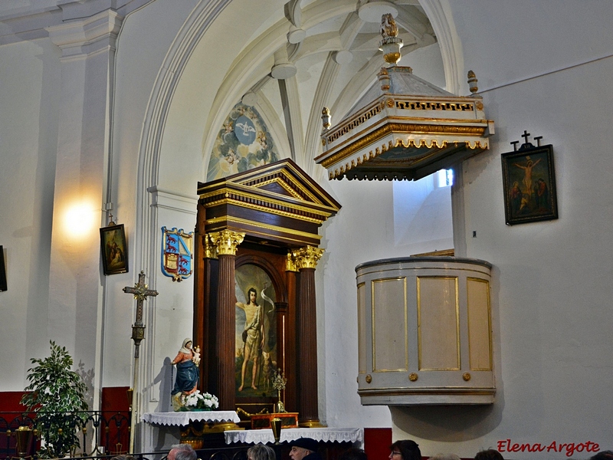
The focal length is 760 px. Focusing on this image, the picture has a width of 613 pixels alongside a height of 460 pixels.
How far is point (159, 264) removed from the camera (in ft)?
29.1

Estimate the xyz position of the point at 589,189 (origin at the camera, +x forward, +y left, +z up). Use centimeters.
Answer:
(530, -197, 28)

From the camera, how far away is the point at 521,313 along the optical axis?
18.0 ft

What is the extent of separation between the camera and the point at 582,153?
5359mm

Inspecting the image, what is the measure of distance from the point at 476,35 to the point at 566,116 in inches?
42.4

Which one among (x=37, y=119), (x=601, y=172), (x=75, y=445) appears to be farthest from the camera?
(x=37, y=119)

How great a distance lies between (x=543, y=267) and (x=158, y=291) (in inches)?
189

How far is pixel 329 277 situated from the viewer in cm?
1212

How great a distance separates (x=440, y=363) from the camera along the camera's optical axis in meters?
5.24

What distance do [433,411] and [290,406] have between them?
5.83 metres

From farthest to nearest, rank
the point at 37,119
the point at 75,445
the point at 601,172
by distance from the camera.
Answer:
1. the point at 37,119
2. the point at 75,445
3. the point at 601,172

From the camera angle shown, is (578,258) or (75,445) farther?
(75,445)

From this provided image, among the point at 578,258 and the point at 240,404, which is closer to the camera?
the point at 578,258

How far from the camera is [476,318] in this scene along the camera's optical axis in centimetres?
544

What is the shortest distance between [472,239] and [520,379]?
3.65ft

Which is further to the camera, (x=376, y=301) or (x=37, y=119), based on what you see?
(x=37, y=119)

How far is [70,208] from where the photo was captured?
30.9 feet

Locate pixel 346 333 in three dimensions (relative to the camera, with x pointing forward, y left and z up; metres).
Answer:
(11.74, -0.62, -1.59)

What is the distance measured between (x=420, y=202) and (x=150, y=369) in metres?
4.79

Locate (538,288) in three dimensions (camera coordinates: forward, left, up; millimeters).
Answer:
(5426, -1654, -418)

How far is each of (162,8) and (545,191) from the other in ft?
19.3

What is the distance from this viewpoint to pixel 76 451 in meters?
8.49

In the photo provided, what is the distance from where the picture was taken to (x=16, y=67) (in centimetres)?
1034
